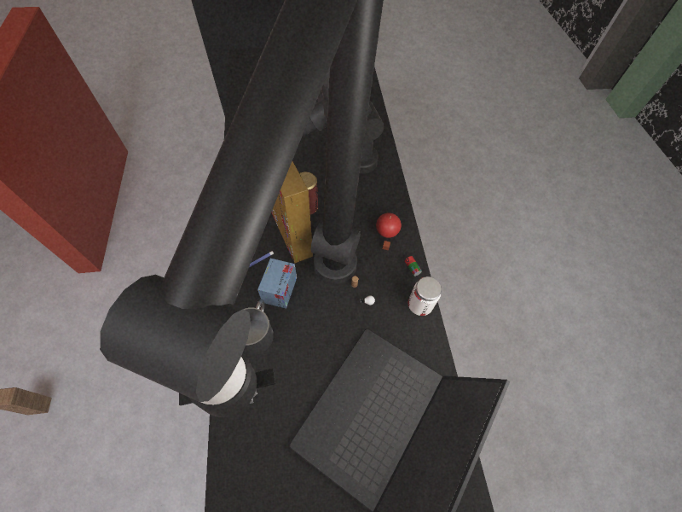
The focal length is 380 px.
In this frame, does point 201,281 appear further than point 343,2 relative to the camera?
No

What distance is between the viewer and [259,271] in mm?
1032

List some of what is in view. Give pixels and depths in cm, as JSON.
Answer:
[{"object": "battery", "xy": [413, 265], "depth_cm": 102.6}, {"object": "box", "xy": [278, 282], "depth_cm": 92.7}, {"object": "laptop", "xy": [398, 429], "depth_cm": 83.0}, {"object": "jar", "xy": [424, 295], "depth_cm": 89.4}]

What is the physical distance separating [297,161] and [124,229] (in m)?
1.389

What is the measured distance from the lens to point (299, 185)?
821 mm

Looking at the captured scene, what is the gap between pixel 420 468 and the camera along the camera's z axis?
73.1 cm

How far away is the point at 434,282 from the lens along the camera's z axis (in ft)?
2.993

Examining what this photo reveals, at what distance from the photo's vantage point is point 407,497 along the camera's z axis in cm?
70.4

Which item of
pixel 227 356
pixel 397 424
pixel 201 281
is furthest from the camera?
pixel 397 424

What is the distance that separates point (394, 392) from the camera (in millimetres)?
868

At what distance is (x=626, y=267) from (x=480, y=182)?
0.917 m

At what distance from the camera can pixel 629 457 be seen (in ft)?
5.248

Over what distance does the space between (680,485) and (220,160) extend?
86.10 inches

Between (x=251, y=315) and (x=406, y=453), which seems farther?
(x=251, y=315)

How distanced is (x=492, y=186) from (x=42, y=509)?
267.5 cm

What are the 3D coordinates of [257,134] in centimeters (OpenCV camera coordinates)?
(-7.8, -11.4, 35.4)

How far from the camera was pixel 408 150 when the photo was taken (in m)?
2.486

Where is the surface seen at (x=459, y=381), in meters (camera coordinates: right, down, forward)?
(0.260, 0.275, 0.824)
